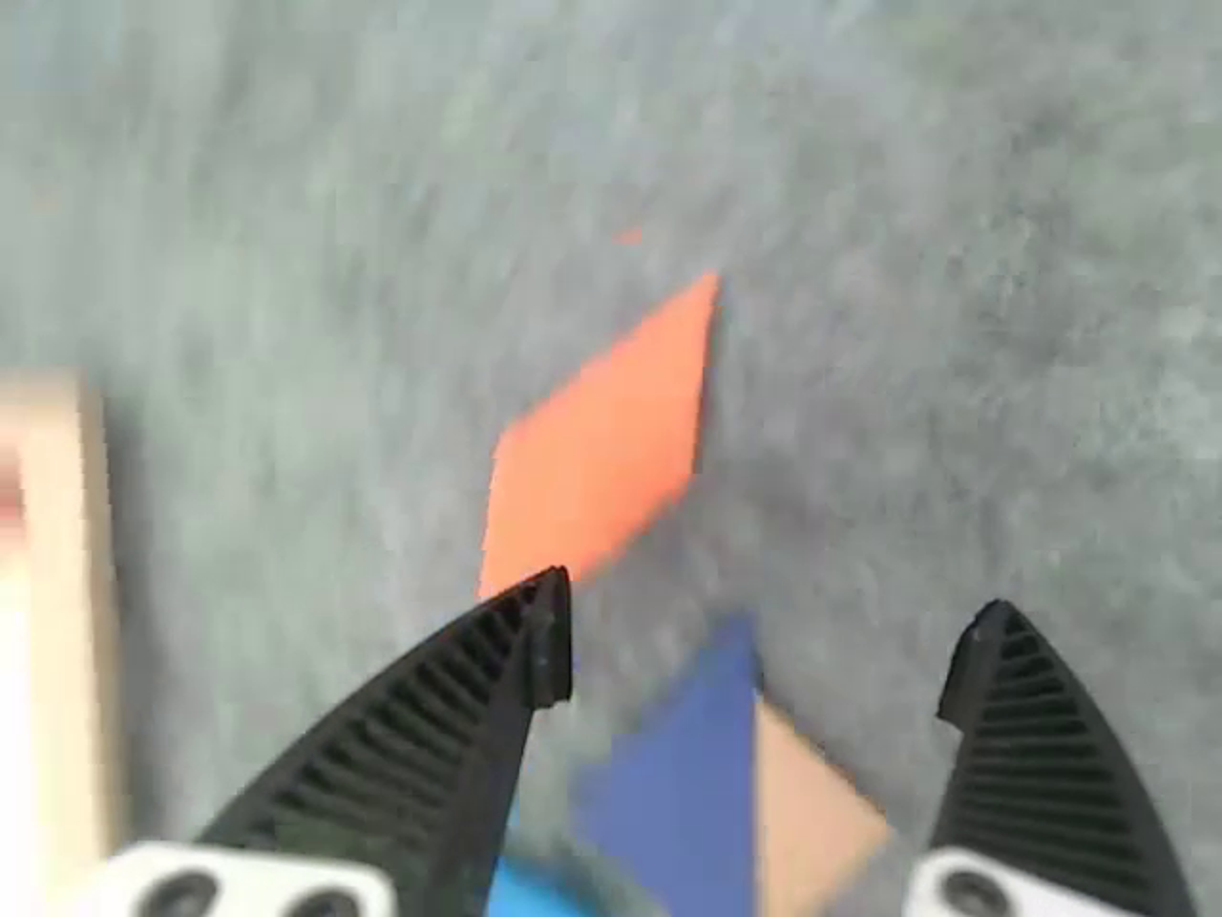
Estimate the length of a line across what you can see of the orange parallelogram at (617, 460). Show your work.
True span ≈ 2.9 cm
Edges: (559, 388), (660, 512)
Apparent span = √((660 - 559)² + (512 - 388)²) = 160 px
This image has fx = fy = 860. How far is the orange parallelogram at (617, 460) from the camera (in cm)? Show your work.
Depth = focal length × true span / apparent span = 860 × 2.9 / 160 = 15.6 cm
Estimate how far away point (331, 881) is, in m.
0.07
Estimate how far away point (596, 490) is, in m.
0.15
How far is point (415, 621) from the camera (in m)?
0.16
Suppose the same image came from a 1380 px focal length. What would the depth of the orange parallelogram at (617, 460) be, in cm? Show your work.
Depth = focal length × true span / apparent span = 1380 × 2.9 / 160 = 25.0 cm
